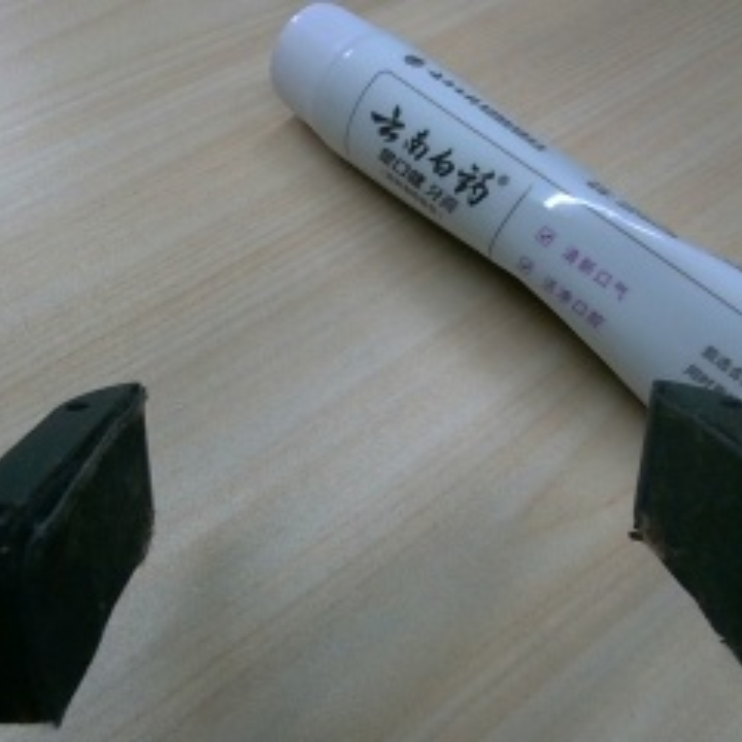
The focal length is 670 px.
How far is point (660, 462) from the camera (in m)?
0.085
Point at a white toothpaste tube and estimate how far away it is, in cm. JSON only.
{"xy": [687, 319], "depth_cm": 12.0}
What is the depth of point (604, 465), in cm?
13.4
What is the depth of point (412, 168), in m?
0.144
